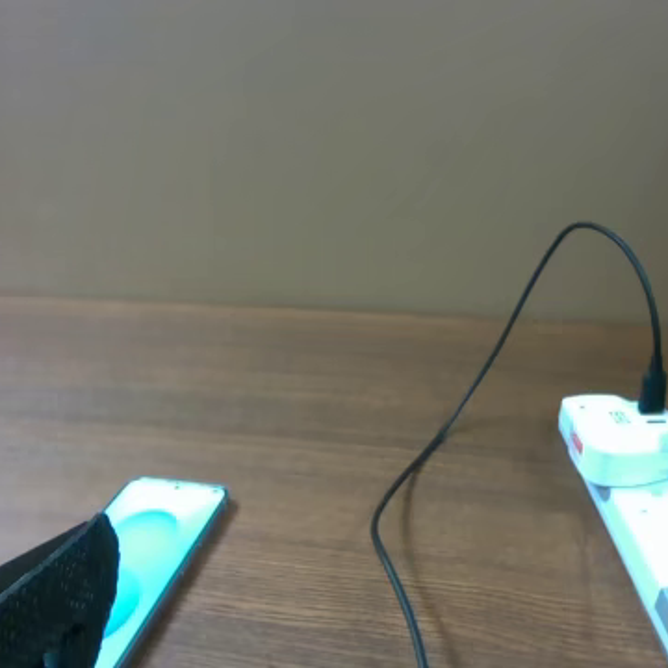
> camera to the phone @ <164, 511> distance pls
0.357 m.
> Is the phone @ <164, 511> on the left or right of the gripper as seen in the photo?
Left.
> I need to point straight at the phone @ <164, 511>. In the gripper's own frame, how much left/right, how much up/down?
0.147 m to the left / 0.174 m down.
